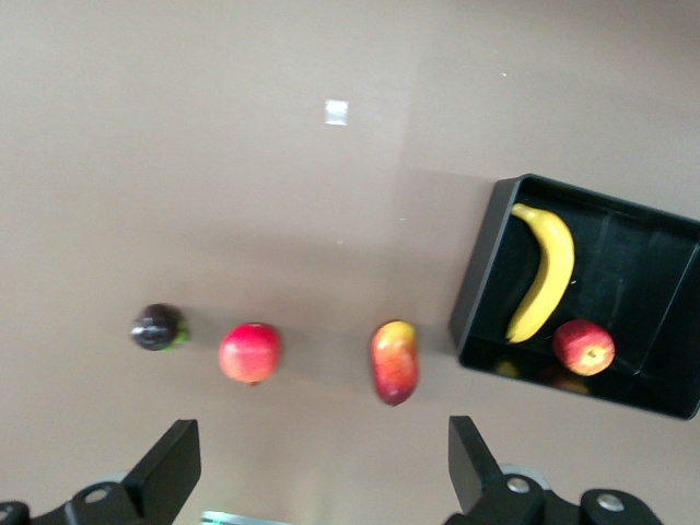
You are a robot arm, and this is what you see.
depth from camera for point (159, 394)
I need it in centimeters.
Around 63.3 centimeters.
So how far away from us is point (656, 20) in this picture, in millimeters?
I'd estimate 514 millimeters.
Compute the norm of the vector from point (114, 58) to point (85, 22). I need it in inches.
I'd say 1.9 inches.
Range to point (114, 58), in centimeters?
It's 52.0 centimeters away.
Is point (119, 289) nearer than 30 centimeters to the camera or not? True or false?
False
